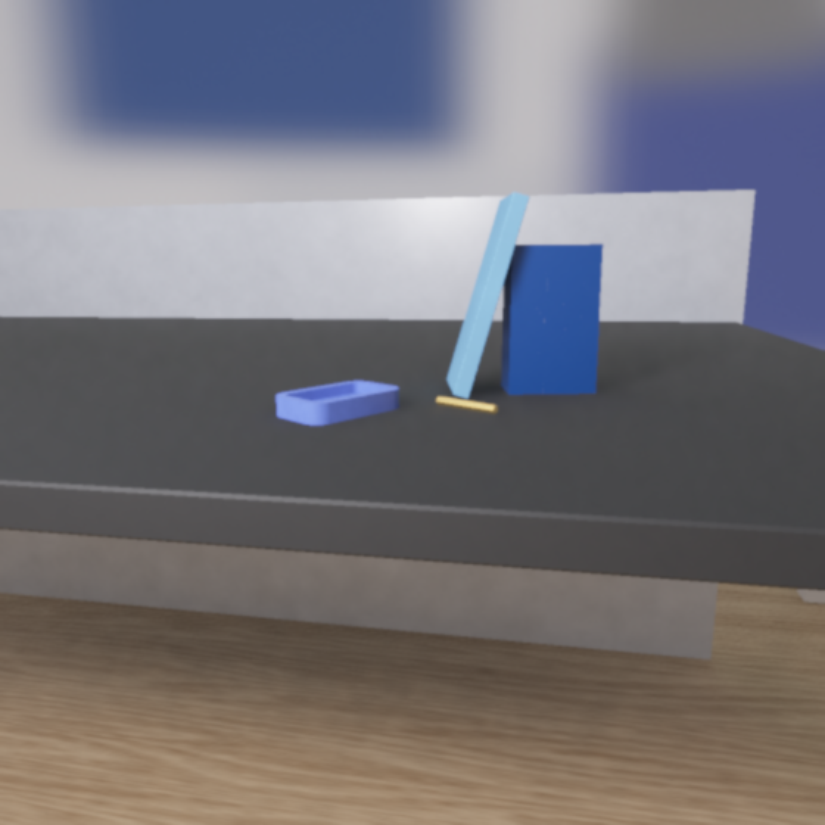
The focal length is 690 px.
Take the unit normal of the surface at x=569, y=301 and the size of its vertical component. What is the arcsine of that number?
0°.

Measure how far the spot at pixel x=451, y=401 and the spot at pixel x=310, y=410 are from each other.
125 millimetres.

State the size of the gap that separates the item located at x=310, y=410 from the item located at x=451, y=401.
32 millimetres.

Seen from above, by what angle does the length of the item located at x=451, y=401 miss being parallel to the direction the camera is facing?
48°.

